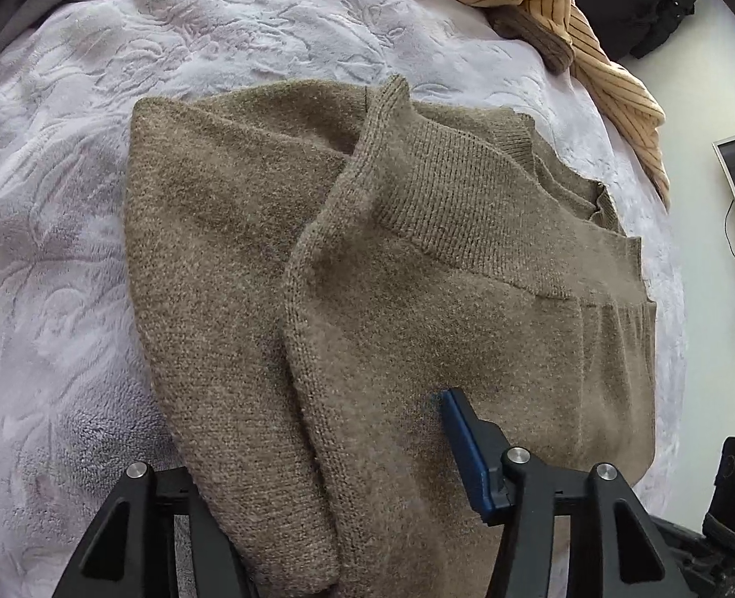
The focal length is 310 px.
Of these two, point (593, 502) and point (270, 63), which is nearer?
point (593, 502)

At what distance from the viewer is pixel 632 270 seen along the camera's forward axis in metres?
0.23

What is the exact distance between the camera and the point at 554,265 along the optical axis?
0.502 ft

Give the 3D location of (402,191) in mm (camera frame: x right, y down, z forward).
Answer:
(14, -42, 117)

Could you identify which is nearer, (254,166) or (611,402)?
(254,166)

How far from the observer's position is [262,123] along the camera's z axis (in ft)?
0.36

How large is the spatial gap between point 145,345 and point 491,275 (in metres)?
0.13

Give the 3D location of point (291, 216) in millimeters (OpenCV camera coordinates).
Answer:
(-26, -28, 102)

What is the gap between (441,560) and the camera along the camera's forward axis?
0.310 ft

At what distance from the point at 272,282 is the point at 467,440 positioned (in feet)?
0.25

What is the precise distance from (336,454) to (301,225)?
7.4cm

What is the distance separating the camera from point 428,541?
3.58 inches

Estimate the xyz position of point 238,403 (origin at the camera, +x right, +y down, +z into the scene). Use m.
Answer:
(-0.035, 0.028, 0.076)

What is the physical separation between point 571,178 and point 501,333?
179 millimetres

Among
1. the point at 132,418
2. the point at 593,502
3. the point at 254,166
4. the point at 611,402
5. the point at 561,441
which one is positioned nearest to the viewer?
the point at 593,502

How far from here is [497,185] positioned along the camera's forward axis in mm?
140

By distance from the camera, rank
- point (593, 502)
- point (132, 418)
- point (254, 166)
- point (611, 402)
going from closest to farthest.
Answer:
point (593, 502) → point (132, 418) → point (254, 166) → point (611, 402)

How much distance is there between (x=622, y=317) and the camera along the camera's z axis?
7.54 inches

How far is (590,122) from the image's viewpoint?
26.6 cm

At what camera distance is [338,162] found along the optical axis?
0.379 ft

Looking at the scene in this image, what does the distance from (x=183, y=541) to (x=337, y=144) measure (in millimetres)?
165

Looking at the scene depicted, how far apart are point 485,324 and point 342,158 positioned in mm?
90

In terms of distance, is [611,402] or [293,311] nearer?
[293,311]
